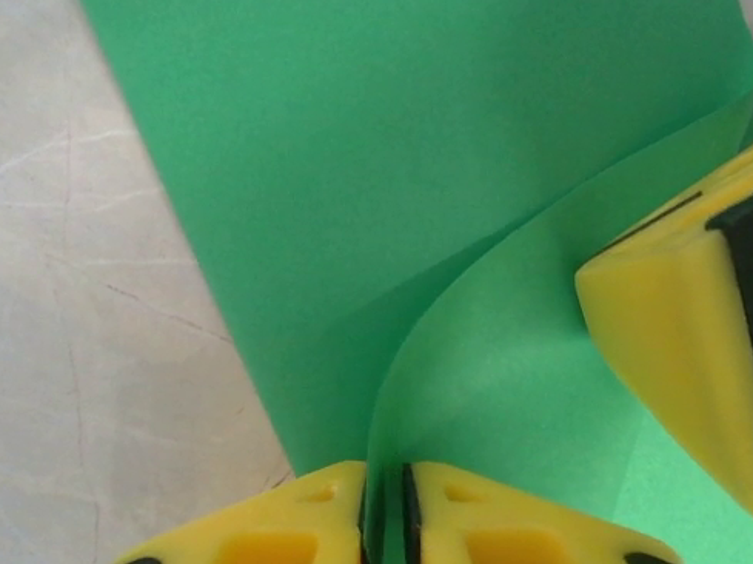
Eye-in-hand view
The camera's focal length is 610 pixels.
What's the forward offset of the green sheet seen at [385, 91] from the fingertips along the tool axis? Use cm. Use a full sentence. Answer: Projected onto the approach axis, the distance from the fingertips to the green sheet seen at [385, 91] comes to 2cm.
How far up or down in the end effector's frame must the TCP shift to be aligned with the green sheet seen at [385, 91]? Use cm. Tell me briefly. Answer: The gripper should go 6cm up.
